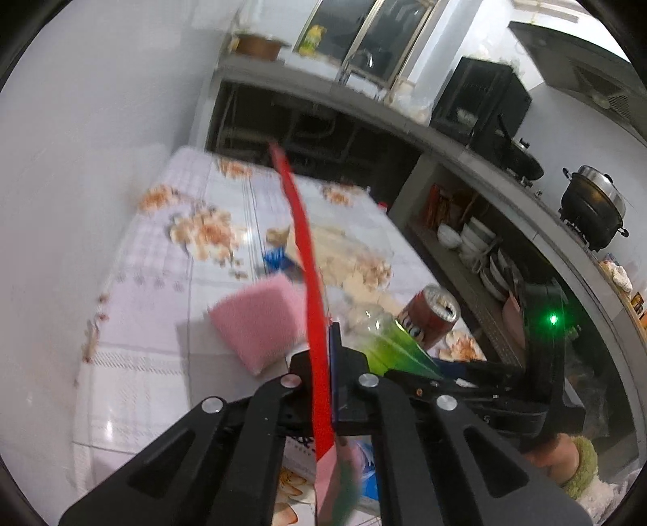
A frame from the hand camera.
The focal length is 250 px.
How far away from the viewer does the spot at column 395, row 265 sit? Give it in centimeters.
Answer: 47.8 centimeters
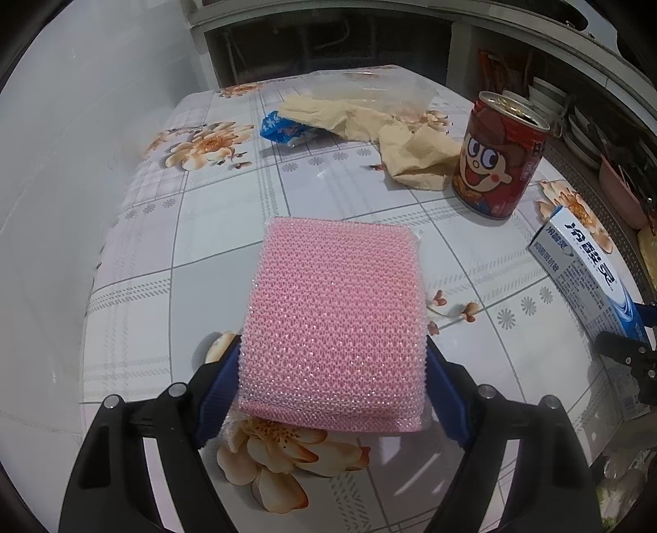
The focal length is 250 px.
How far away from the viewer does the spot at column 430, row 264 sit? Give it in centimeters.
Answer: 15.5 centimeters
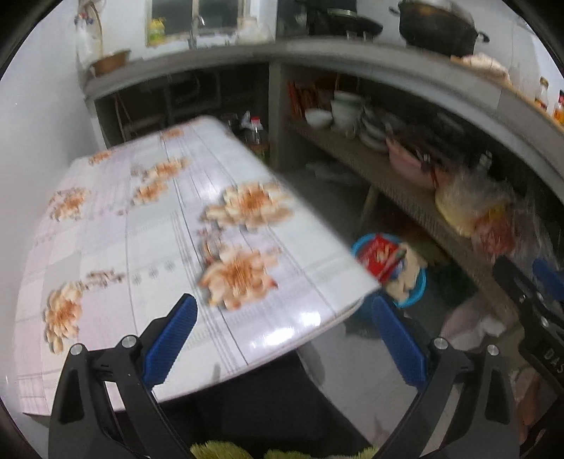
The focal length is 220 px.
How far away from the viewer does the spot at column 221, row 234 sit? Give it in centimeters.
Answer: 27.8 centimeters
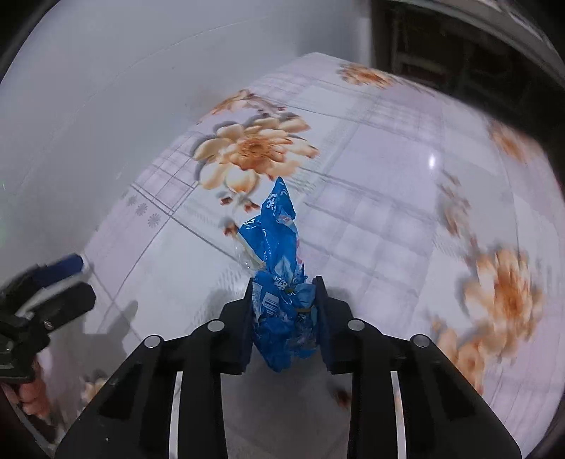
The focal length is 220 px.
How far away from the viewer does the spot at column 421, row 252 sit? Give it in centimeters.
Answer: 10.3 centimeters
